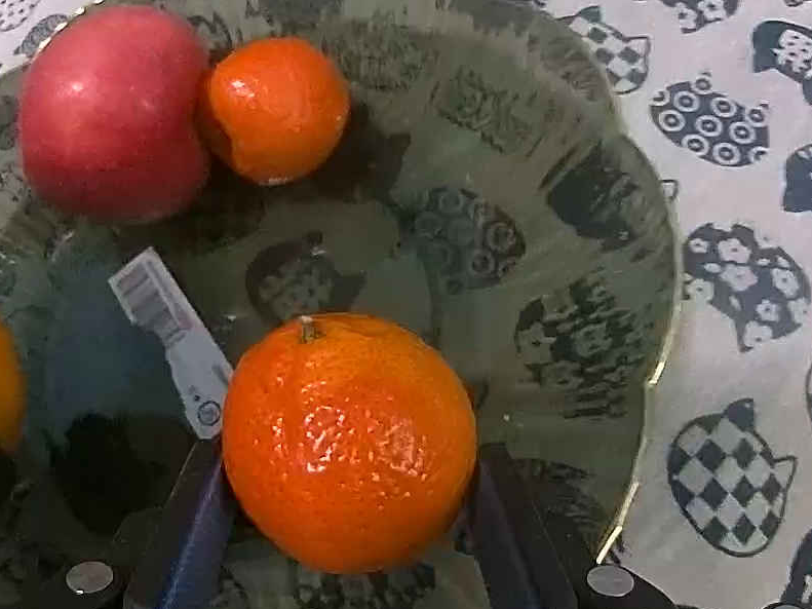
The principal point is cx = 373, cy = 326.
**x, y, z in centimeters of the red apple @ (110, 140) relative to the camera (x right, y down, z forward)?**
[-6.7, -4.5, 16.4]

